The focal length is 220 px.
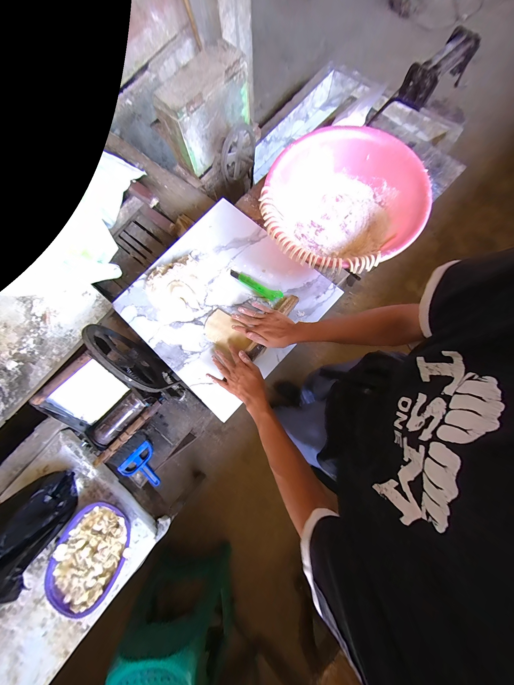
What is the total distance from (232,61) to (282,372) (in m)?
1.321

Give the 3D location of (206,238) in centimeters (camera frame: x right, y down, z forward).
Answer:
(-16.2, -33.1, 69.8)

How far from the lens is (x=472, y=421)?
0.696 feet

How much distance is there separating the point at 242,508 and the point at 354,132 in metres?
1.753

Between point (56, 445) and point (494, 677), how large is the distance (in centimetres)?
114.9

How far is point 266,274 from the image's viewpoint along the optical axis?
0.654m

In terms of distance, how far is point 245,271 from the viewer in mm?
658

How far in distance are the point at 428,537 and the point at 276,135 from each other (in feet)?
7.254

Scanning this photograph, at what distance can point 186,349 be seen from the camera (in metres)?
0.630

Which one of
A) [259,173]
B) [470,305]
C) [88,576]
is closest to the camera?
[470,305]

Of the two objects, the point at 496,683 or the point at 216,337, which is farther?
the point at 216,337

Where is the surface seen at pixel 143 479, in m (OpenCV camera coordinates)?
(-0.408, 0.490, 0.786)

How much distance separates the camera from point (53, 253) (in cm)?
90.4

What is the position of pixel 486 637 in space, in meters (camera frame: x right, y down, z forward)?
(0.147, 0.189, 0.141)

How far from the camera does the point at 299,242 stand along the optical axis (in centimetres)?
68.4

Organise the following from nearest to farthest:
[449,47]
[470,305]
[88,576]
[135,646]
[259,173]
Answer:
[470,305]
[449,47]
[88,576]
[135,646]
[259,173]

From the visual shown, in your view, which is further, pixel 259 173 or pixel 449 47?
pixel 259 173

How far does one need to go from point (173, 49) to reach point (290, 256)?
160.3 centimetres

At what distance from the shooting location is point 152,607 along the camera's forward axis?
3.546 feet

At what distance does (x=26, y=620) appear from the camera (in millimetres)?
706

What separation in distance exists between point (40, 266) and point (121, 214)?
1.327ft

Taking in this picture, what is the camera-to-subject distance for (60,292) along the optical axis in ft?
2.984

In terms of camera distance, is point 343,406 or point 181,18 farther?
point 181,18
